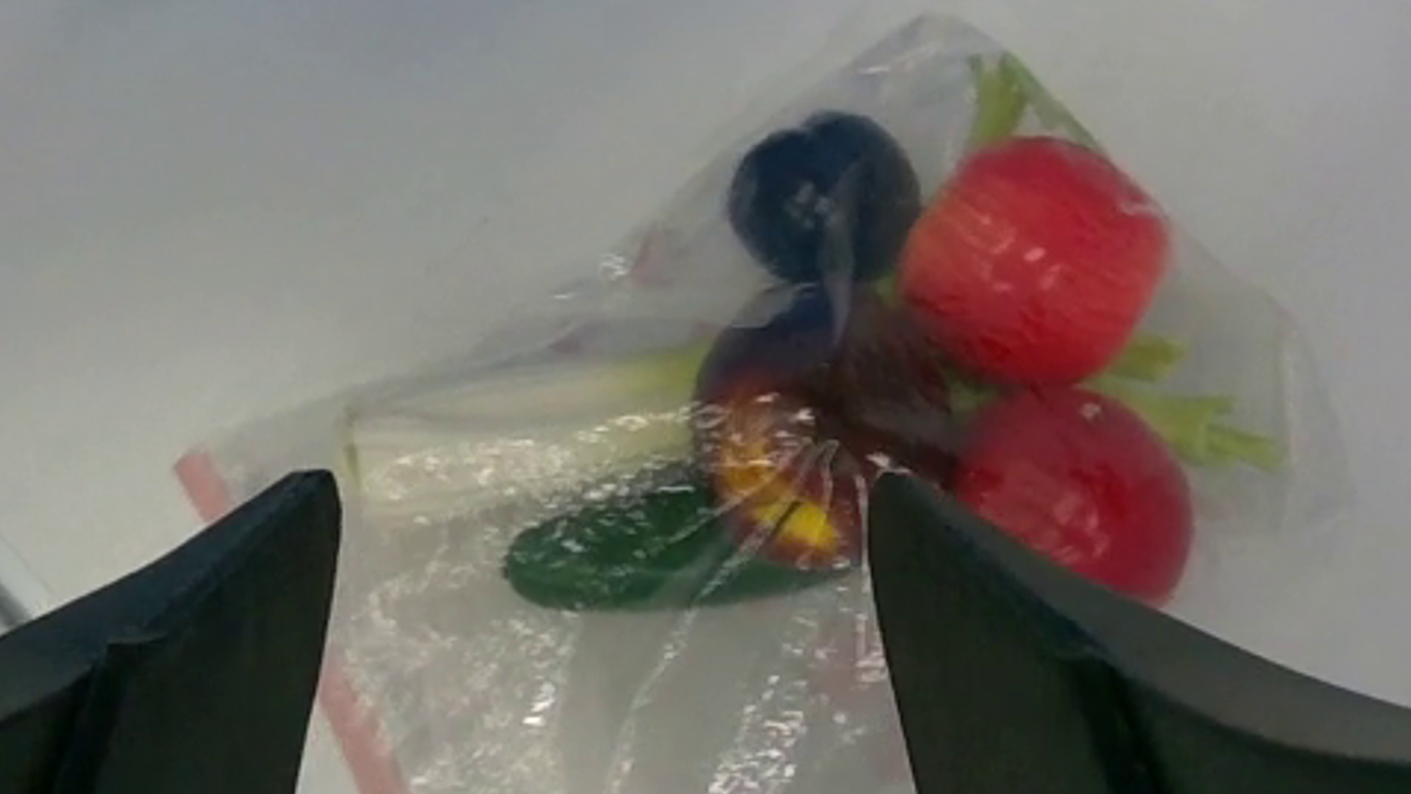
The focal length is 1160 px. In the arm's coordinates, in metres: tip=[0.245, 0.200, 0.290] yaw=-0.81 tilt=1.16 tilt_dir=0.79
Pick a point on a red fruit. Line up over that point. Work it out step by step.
Red fruit: at (1031, 270)
Going straight down, the gripper lands at: (655, 620)
Offset right in the image ~ 0.113 m
Offset up in the image ~ 0.093 m
Image right, in the arm's axes = (cos(yaw), sin(yaw)) = (cos(-0.81), sin(-0.81)) = (0.689, -0.724)
Image up, in the arm's axes = (-sin(yaw), cos(yaw)) = (0.724, 0.689)
Move = offset right * image right + offset up * image up = 0.113 * (0.689, -0.724) + 0.093 * (0.724, 0.689) = (0.145, -0.018) m
Target = tip + move = (0.245, 0.200) + (0.145, -0.018) = (0.390, 0.182) m
Length of the move = sqrt(0.145**2 + (-0.018)**2) = 0.146 m
Already lined up (within 0.02 m)? 0.146 >= 0.02, so no
